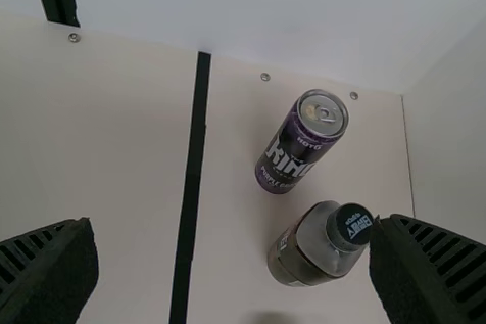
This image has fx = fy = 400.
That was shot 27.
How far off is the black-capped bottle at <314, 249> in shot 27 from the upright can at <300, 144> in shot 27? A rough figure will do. 11 cm
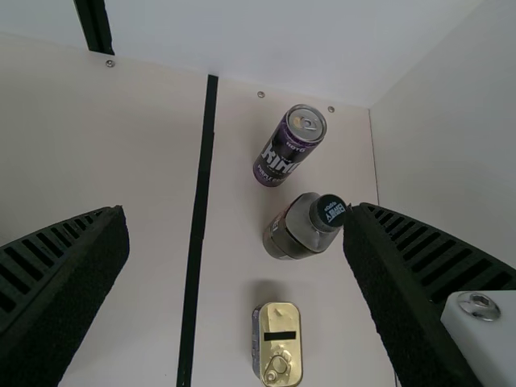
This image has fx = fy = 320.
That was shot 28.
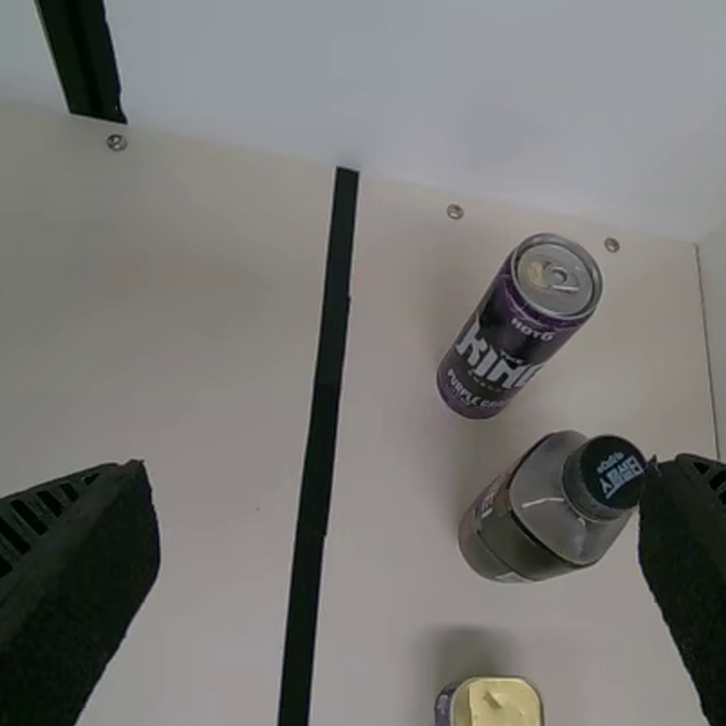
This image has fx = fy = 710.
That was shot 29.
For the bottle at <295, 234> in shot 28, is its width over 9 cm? No
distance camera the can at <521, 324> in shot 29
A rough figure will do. 40 cm
